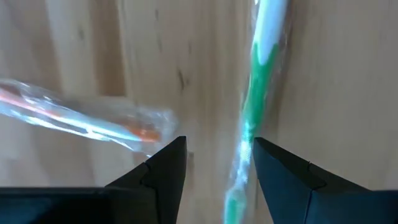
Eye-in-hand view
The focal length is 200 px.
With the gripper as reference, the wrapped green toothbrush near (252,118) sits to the right.
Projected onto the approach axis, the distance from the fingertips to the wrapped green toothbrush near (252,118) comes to 2.3 cm.
